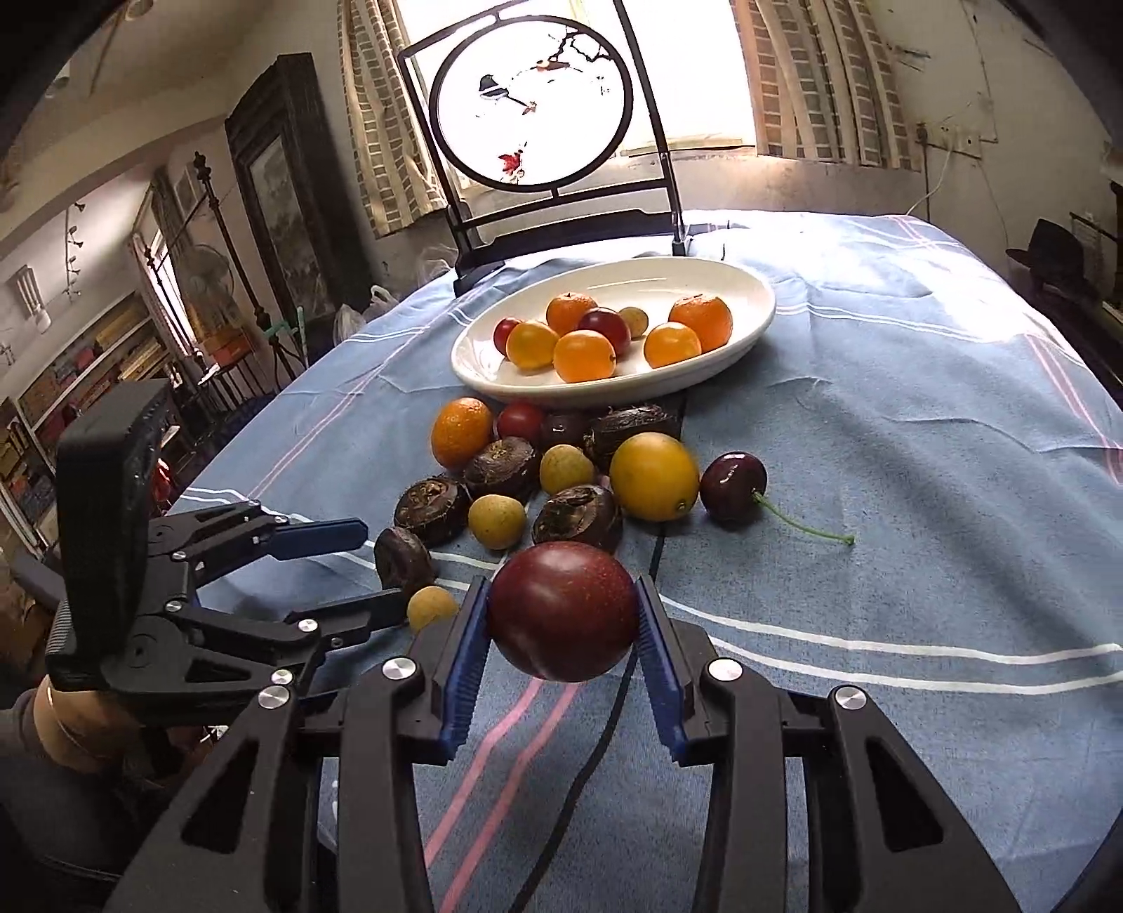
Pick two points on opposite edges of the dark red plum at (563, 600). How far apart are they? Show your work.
Actual span: about 3.8 cm
Edge pixels: (563, 541), (563, 682)
Apparent span = 682 - 541 = 141 px
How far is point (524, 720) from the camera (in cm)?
13.0
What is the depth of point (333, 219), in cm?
131.2
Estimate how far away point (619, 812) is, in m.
0.092
